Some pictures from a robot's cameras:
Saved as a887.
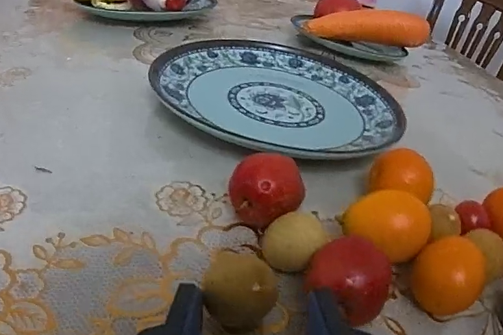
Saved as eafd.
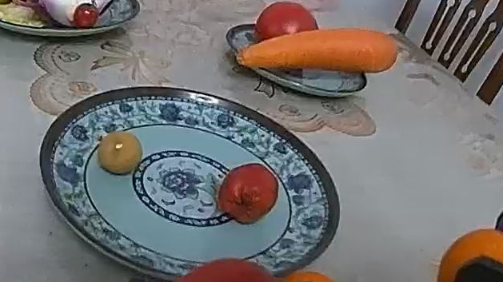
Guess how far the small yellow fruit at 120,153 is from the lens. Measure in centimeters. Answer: 26.7 centimetres.
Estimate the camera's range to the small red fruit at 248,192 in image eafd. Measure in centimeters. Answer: 25.9 centimetres.
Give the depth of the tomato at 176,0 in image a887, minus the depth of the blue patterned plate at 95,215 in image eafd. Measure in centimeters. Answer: 12.2 centimetres.
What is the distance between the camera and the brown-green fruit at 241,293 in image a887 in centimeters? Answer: 11.7 centimetres.
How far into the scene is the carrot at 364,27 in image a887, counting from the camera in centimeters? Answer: 39.5 centimetres.
